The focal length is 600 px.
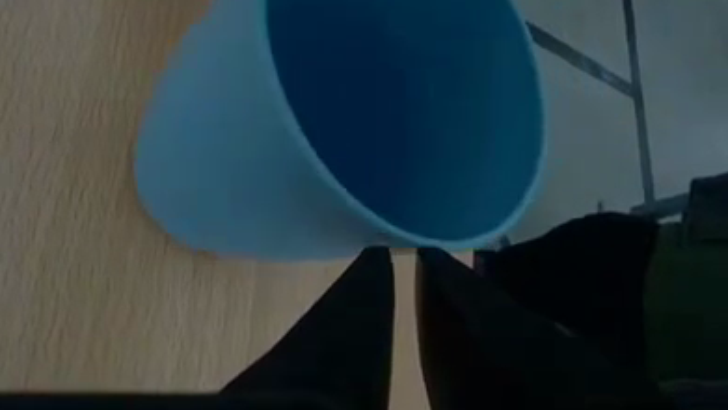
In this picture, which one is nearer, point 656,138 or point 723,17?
point 656,138

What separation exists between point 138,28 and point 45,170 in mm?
59

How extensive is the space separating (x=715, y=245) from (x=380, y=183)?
0.72 metres

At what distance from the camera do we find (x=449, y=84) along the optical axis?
0.17 metres

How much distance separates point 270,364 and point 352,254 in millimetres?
71

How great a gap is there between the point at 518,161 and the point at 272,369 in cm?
10.5

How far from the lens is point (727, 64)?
277.6cm

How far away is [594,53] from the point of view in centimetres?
209.1

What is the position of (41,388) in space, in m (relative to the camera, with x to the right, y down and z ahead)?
(-0.087, 0.050, 0.163)

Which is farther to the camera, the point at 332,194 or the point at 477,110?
the point at 477,110

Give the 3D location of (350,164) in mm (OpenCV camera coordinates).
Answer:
(-4, -13, 188)

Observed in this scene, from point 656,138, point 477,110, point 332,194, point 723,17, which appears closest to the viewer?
point 332,194

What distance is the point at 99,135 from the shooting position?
0.18m

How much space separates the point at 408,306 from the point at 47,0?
0.565 ft

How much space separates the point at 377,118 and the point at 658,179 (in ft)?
7.19

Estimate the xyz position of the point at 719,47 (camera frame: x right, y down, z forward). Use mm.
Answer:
(1641, -727, 2762)

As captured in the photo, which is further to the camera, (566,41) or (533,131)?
(566,41)

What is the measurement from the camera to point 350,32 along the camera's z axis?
17.3 cm

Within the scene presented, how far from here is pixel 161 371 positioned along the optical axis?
0.18 metres

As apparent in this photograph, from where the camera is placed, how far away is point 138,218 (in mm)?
188

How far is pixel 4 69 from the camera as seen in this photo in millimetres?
172

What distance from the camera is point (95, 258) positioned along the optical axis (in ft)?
0.58

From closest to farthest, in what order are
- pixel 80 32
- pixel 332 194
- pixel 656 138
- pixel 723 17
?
1. pixel 332 194
2. pixel 80 32
3. pixel 656 138
4. pixel 723 17
